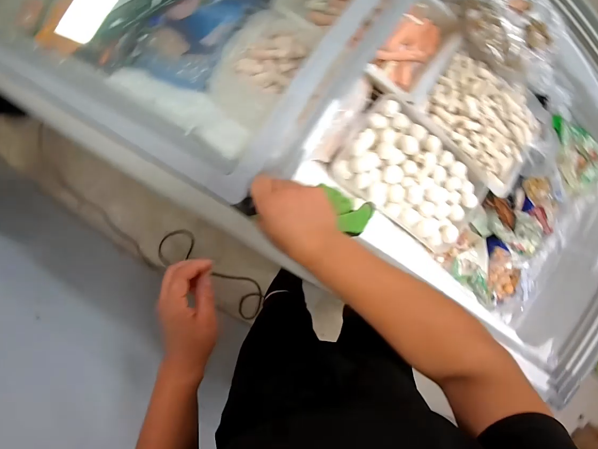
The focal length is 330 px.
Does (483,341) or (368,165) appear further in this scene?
(368,165)

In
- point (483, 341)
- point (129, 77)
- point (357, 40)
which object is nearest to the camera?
point (483, 341)

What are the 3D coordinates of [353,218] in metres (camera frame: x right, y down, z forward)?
(0.068, -0.007, 0.407)

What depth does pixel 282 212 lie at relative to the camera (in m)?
0.358

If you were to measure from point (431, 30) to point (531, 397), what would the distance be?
25.32 inches

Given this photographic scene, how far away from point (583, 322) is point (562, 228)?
318mm

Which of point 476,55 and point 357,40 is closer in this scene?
point 357,40

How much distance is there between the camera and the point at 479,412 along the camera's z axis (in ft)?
0.723

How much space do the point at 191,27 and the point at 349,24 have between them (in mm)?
338

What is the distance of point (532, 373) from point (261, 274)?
1.037 metres

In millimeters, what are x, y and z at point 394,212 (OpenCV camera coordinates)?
(166, -23, 557)

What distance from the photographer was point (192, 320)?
325 millimetres

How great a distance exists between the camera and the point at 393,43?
20.50 inches

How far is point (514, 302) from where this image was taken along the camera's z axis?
78.5 centimetres

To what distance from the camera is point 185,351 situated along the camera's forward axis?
12.56 inches

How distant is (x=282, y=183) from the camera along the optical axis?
375 millimetres

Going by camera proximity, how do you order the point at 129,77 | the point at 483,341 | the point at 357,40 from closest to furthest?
the point at 483,341
the point at 357,40
the point at 129,77

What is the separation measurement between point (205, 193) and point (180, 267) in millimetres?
99

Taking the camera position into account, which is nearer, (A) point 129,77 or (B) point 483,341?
(B) point 483,341

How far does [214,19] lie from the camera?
541 millimetres

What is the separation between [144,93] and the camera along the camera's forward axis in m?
0.503

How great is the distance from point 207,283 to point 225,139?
0.737 feet

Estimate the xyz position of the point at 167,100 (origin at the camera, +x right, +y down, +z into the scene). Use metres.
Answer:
(-0.225, -0.217, 0.507)
